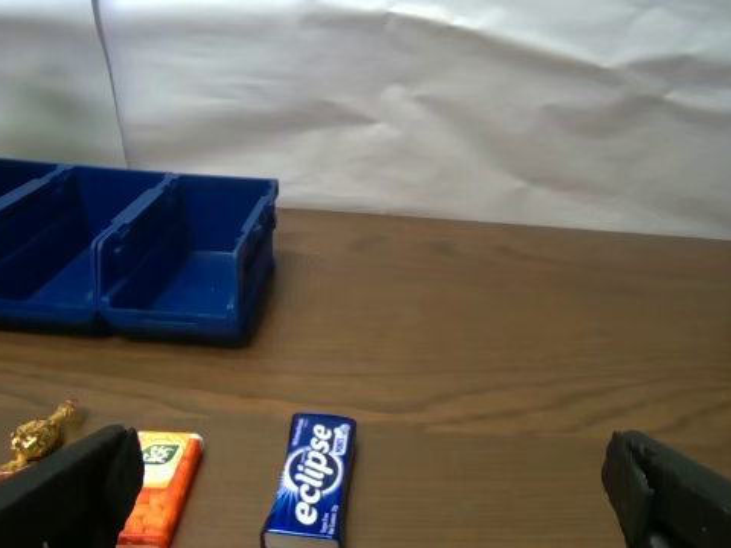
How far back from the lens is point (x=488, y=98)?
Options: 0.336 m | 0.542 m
0.542 m
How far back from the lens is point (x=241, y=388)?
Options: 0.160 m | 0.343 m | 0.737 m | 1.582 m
0.343 m
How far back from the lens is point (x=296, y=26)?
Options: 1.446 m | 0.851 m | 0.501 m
0.501 m
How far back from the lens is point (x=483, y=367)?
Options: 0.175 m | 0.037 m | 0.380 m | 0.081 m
0.380 m
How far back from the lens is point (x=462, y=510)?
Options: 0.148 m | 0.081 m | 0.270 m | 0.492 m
0.270 m
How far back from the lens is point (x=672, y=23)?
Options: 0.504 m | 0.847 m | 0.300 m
0.504 m
